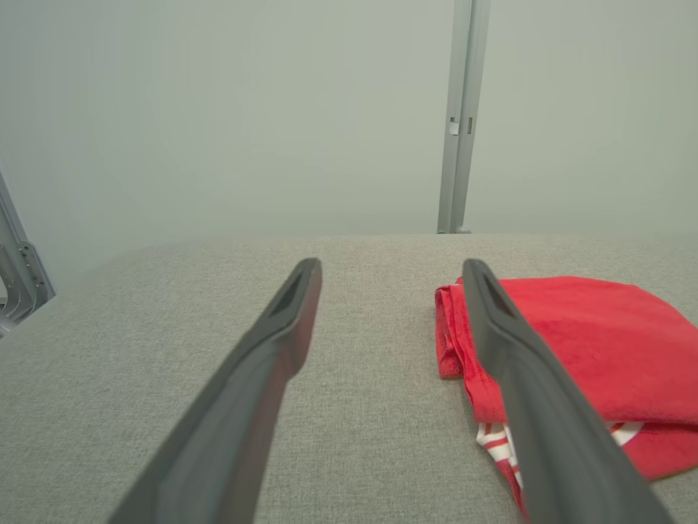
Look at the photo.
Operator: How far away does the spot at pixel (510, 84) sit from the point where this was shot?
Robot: 717 millimeters
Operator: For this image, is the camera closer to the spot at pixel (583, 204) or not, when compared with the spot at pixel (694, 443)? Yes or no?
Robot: No
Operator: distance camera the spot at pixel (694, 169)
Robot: 776 millimeters
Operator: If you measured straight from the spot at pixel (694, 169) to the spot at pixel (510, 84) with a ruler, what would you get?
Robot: 537 millimeters
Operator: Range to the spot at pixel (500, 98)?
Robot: 731 millimeters
